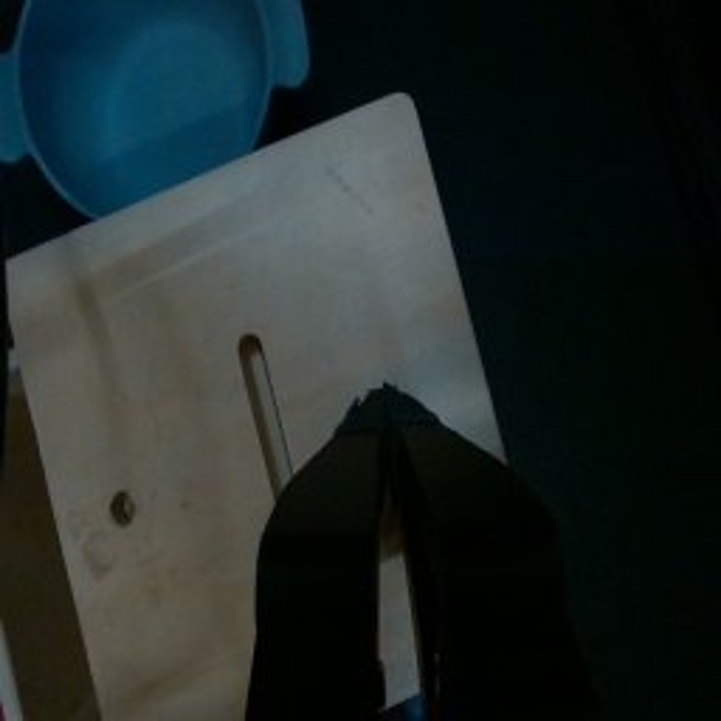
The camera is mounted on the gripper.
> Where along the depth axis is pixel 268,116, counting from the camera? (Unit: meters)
~0.21 m
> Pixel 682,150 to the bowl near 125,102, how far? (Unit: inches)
~13 in
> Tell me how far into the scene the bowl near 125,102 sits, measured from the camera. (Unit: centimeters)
~25 cm
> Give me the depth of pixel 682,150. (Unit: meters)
~0.26 m
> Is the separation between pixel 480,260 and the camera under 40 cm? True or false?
True
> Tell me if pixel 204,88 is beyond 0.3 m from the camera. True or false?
False
